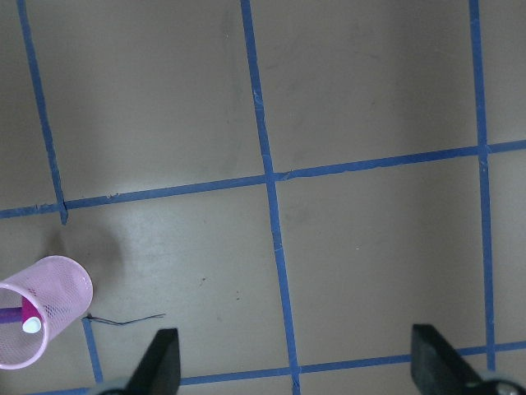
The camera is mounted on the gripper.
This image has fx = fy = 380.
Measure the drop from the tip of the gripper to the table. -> 28.3 cm.
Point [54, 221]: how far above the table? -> 0.0 cm.
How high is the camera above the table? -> 43.3 cm.
